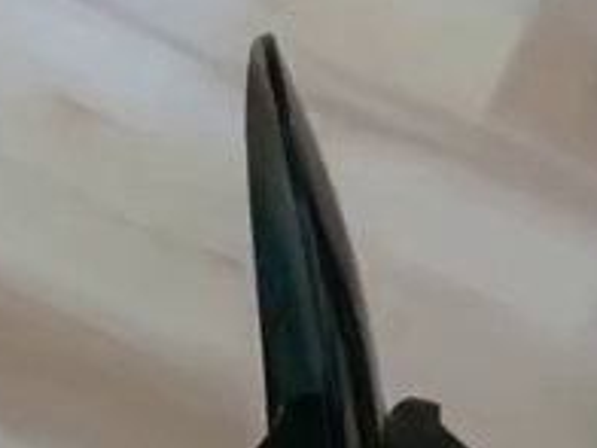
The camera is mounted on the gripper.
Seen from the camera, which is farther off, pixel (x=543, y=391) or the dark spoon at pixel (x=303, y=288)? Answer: pixel (x=543, y=391)
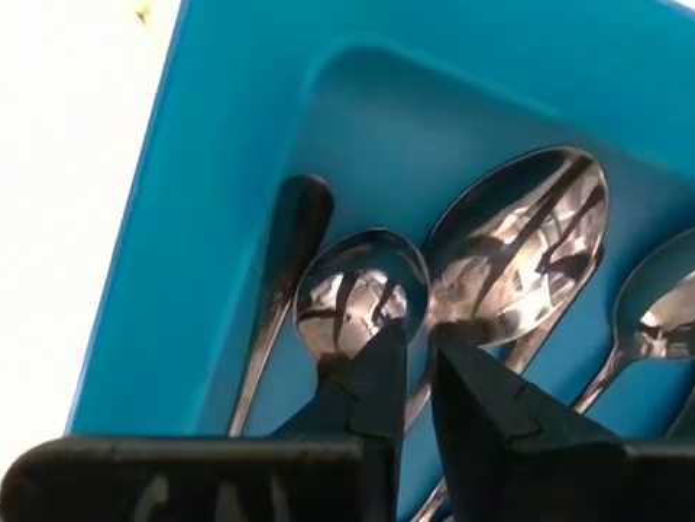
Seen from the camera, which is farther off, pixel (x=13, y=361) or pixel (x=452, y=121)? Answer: pixel (x=13, y=361)
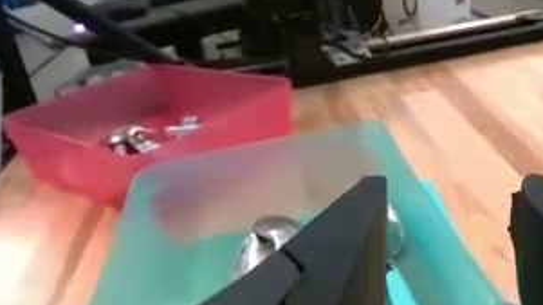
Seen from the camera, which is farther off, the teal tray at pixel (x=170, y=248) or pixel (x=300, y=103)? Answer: pixel (x=300, y=103)
